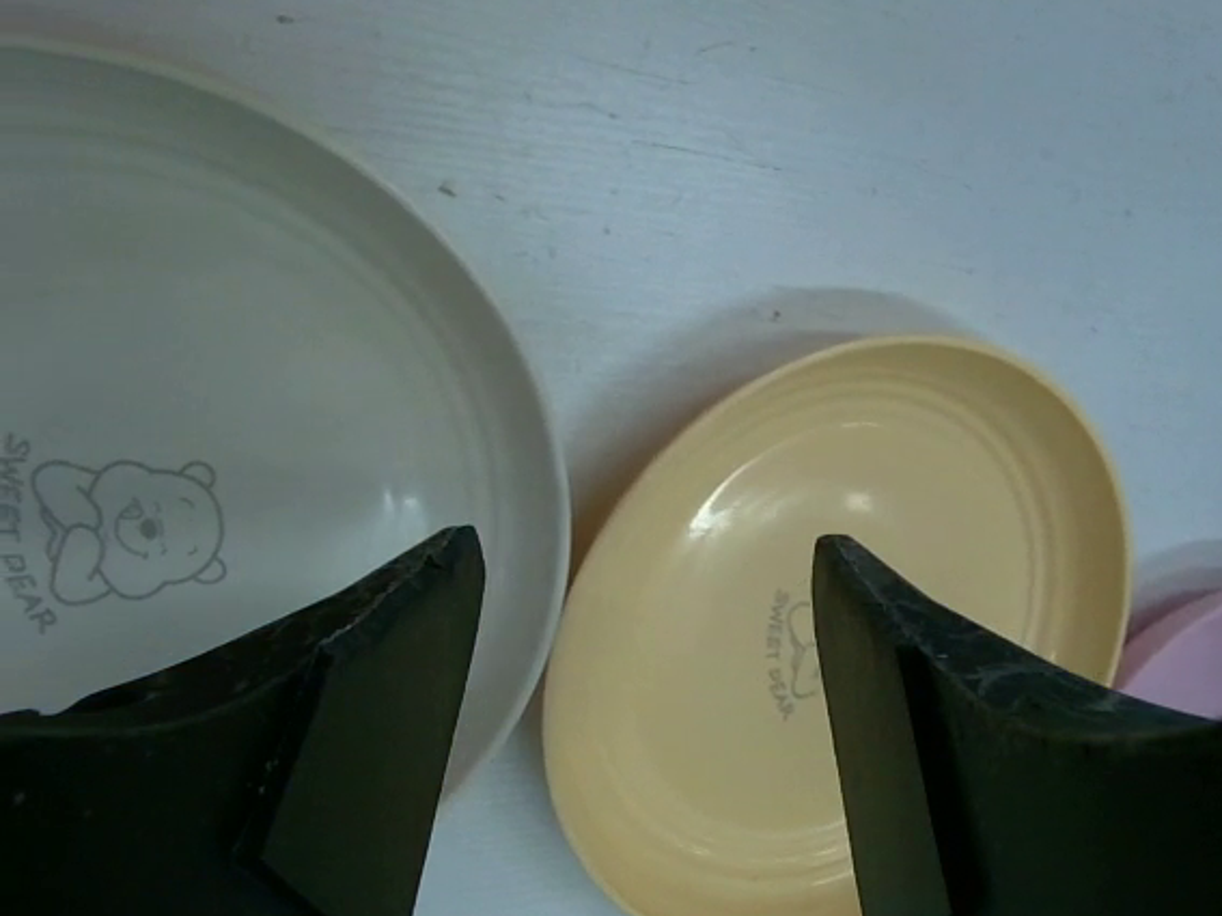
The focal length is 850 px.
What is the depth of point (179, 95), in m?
0.159
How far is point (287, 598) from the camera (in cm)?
20.6
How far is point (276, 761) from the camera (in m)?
0.078
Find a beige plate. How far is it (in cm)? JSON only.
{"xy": [932, 449], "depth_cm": 26.5}
